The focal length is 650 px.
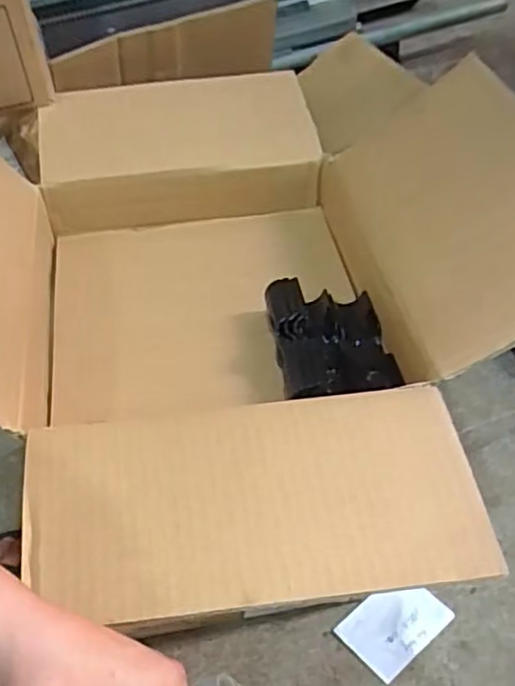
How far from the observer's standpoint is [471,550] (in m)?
0.342

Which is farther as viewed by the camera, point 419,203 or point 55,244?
point 55,244

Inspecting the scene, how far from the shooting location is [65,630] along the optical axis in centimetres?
26.5

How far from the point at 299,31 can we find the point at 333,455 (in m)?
1.113

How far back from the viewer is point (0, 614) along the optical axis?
258 mm

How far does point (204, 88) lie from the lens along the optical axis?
0.734 m

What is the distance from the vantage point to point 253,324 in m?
0.563

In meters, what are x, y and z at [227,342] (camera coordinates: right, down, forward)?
(-0.026, 0.004, 0.554)

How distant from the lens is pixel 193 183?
25.77 inches

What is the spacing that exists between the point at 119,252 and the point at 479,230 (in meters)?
0.327

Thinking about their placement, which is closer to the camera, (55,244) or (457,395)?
(55,244)

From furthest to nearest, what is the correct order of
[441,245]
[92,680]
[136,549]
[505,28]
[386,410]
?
[505,28] > [441,245] > [386,410] > [136,549] > [92,680]

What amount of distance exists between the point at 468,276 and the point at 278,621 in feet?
1.122

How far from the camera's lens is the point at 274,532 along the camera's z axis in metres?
0.349

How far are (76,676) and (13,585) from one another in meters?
0.052

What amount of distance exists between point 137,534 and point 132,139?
50.7 centimetres

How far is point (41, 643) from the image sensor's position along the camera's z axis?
256mm

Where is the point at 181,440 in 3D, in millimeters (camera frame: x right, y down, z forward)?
(-48, 62, 397)

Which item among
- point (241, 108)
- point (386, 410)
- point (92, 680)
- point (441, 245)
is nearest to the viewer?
point (92, 680)

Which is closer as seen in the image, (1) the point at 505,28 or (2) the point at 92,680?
(2) the point at 92,680

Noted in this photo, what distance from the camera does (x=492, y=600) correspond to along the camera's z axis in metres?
0.599

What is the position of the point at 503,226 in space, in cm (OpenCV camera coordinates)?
(16.9, -7.4, 48.6)

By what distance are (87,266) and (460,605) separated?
482mm
